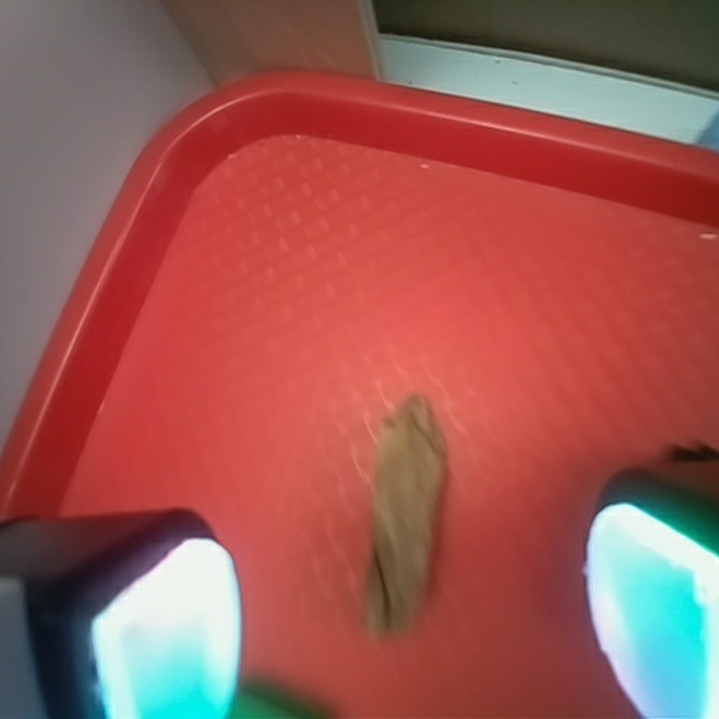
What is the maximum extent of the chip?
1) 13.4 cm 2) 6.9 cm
2
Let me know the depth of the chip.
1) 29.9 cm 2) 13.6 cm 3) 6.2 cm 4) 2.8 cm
2
